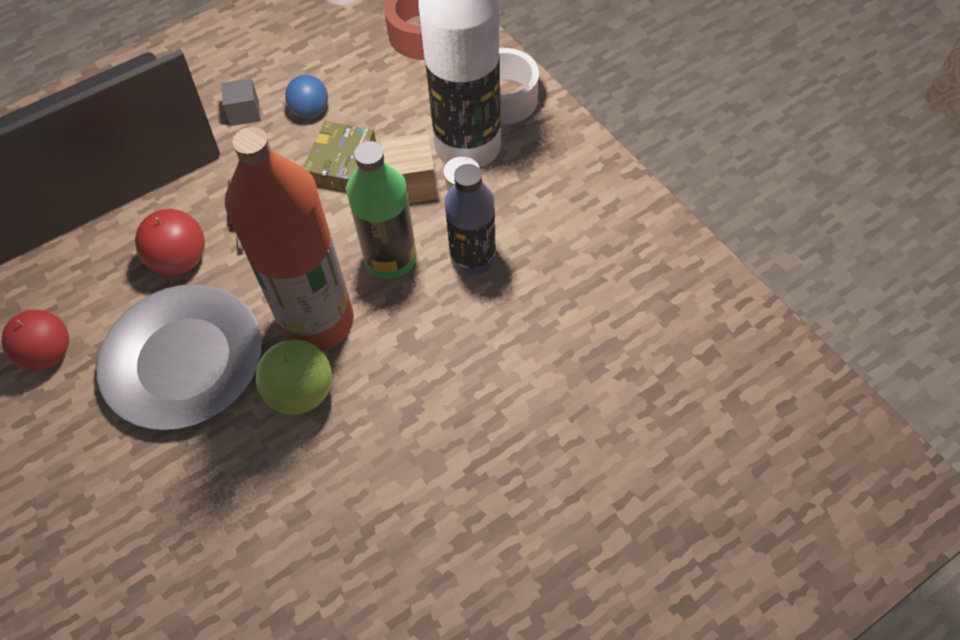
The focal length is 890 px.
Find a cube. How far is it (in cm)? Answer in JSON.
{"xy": [412, 164], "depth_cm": 108.6}
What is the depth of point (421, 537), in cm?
91.4
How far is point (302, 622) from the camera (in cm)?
87.5
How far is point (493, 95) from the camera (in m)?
1.065
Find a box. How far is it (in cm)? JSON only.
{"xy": [336, 154], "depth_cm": 113.7}
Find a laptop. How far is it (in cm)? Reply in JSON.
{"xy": [98, 148], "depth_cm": 102.5}
